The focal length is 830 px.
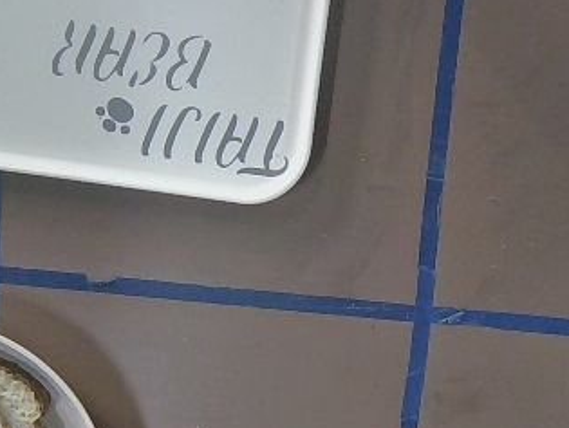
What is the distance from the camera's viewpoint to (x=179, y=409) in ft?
1.596

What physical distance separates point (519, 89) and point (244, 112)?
15.3cm

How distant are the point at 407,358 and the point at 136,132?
198mm

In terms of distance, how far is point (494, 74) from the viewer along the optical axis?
1.506 ft

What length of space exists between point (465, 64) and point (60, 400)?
295 mm

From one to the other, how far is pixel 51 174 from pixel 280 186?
0.410ft

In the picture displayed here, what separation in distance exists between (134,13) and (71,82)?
0.168ft

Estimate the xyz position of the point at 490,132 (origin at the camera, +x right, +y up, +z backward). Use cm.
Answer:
(11.5, 4.6, -46.1)

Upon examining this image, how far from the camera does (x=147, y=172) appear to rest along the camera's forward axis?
478 millimetres

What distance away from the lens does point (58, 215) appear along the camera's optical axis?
1.596 ft

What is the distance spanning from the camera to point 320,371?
477 millimetres

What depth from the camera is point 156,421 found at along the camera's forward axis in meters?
0.488

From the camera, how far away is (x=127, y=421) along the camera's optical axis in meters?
0.490

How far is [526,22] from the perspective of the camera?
45.6 cm

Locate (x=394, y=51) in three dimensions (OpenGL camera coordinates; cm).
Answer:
(6.1, 8.9, -46.4)

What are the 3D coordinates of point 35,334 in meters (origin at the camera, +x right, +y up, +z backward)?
(-0.141, -0.070, -0.492)

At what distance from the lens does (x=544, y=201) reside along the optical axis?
0.460 meters

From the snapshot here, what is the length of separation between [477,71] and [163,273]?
0.210 m
